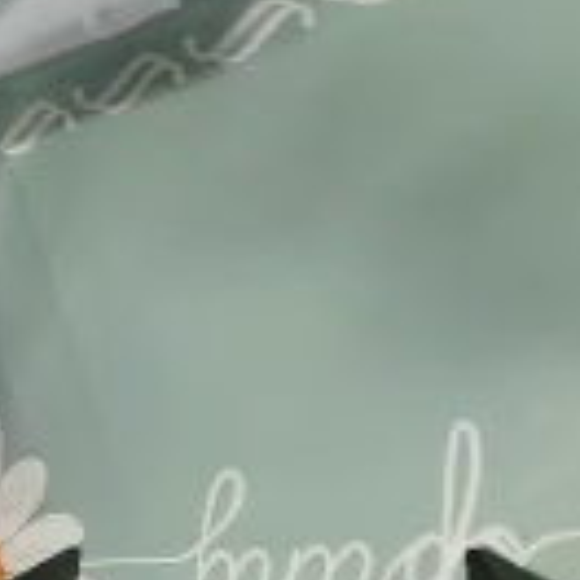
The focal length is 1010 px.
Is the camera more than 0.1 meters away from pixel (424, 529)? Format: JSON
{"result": true}
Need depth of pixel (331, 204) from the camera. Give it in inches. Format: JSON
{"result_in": 8.6}
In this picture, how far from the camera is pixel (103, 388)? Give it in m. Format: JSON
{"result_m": 0.272}
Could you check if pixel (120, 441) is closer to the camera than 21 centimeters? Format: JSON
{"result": false}
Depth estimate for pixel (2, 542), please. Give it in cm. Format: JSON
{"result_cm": 31.2}
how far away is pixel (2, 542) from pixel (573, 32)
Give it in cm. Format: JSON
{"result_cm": 22.8}
